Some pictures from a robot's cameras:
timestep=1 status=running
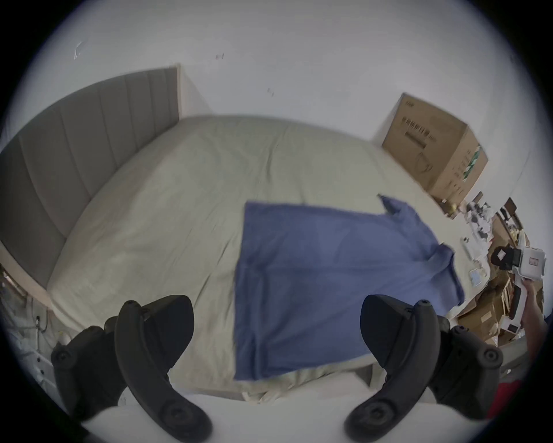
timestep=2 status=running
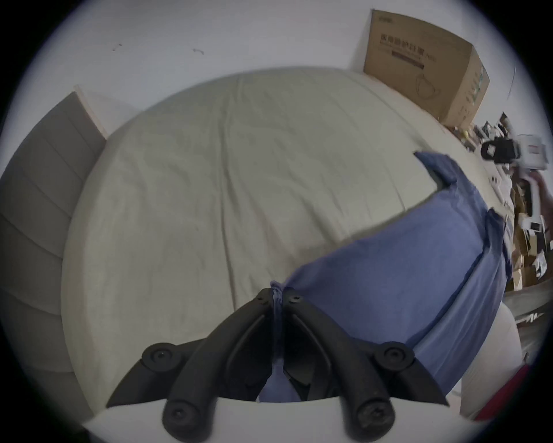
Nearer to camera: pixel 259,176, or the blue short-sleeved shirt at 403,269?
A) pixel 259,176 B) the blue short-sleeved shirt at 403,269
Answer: B
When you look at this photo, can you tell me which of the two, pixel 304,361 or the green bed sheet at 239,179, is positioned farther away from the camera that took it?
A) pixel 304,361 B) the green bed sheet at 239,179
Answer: B
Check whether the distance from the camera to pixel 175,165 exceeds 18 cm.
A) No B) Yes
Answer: B
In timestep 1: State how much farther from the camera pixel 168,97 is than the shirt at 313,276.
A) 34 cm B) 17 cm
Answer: A
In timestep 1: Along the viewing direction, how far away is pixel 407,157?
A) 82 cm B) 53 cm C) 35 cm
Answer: A
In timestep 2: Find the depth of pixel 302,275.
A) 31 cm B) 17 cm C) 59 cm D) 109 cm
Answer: B
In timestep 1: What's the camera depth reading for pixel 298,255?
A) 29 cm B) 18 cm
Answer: A
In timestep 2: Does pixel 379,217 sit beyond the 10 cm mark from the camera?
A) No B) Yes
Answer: B
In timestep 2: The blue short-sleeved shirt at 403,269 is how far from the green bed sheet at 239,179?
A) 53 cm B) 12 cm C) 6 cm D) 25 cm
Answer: D
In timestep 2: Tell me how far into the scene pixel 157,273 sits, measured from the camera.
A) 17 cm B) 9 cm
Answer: A
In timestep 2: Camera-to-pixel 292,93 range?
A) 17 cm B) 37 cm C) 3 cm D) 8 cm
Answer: B
